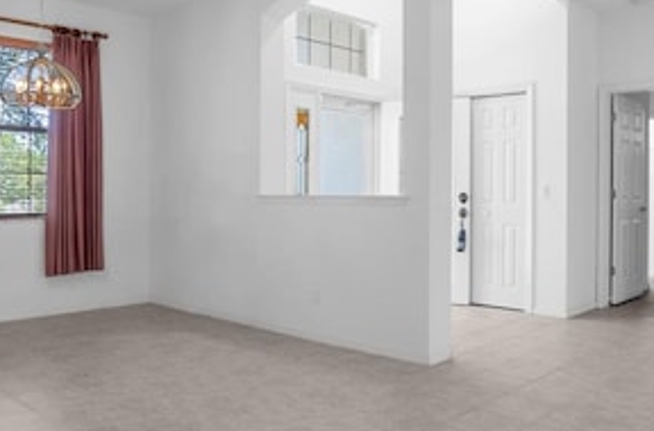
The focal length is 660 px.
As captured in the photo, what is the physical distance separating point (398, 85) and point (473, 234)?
1.99 metres

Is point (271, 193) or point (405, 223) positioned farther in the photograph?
point (271, 193)

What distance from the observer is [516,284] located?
20.2 feet

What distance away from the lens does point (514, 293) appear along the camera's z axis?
6161mm

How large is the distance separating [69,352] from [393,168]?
4.15 m

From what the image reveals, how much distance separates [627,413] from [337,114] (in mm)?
4653

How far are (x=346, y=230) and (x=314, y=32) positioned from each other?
2.71 m

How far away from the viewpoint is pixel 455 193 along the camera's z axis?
6.50m

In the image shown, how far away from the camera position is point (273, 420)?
10.9 feet

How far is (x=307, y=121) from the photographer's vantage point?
6681 millimetres

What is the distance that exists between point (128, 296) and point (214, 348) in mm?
2127

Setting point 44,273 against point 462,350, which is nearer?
point 462,350

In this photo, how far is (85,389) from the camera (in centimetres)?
385

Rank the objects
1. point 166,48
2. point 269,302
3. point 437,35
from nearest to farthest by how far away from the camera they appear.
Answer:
1. point 437,35
2. point 269,302
3. point 166,48

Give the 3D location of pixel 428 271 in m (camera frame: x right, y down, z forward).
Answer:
(0.66, 0.35, 4.26)

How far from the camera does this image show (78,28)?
6079mm

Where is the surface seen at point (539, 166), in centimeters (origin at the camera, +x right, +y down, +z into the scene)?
(194, -45, 596)

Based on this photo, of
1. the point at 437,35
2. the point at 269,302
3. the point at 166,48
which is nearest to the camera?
the point at 437,35

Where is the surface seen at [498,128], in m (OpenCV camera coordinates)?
(1.65, -0.85, 6.26)

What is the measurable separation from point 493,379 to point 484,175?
2809 mm

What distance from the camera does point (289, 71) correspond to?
20.6 ft

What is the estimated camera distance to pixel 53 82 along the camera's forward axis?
434 cm
